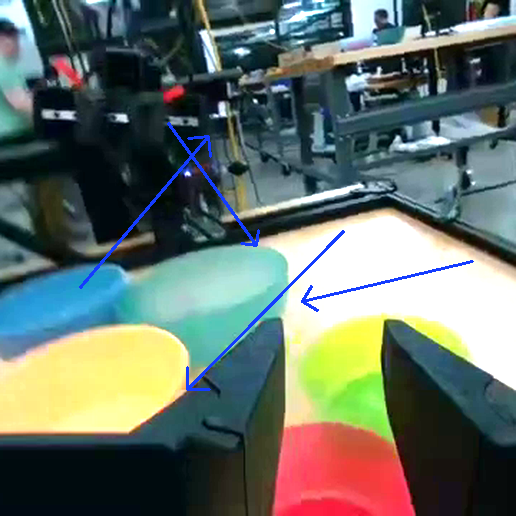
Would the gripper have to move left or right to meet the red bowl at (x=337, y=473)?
right
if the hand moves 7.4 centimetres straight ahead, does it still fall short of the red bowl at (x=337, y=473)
yes
